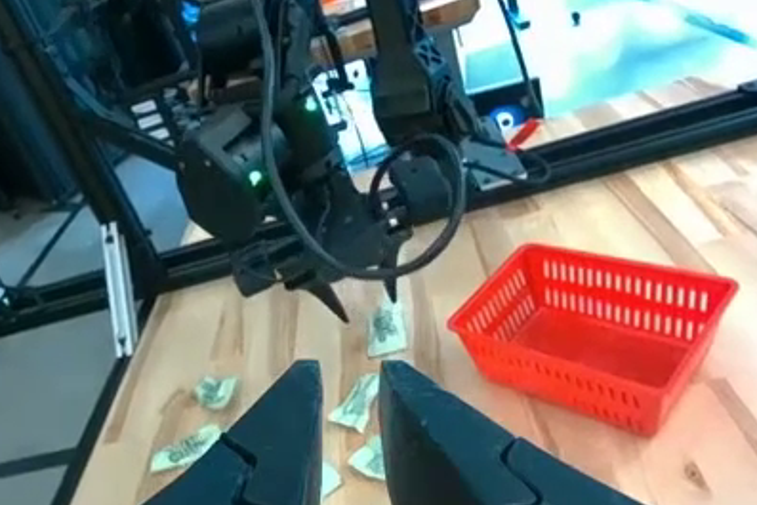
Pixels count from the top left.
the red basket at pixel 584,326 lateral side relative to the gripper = Right
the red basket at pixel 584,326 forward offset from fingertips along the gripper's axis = 33.9 cm
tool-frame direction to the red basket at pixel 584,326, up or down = Down
